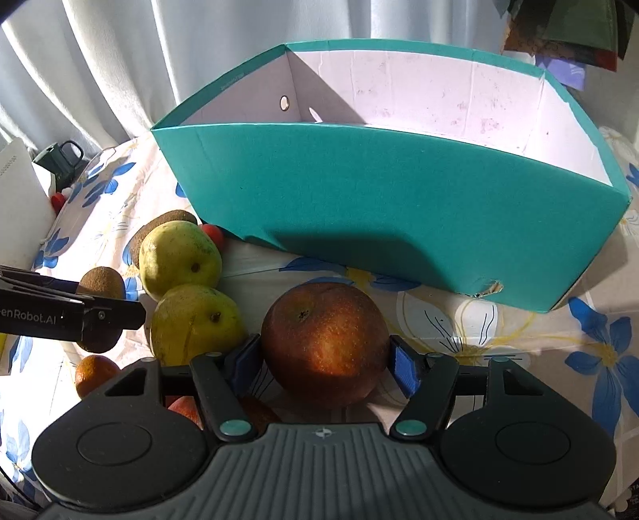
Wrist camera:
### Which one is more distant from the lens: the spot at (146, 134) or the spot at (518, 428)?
spot at (146, 134)

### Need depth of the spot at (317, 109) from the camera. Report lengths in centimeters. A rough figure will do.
33

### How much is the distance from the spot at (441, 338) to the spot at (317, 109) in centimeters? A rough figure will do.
30

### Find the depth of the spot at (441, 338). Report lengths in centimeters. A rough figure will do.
17

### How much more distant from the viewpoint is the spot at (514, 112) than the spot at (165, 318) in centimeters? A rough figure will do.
10

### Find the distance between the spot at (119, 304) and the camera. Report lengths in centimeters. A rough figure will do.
14

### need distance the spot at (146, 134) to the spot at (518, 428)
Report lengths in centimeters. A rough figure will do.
62

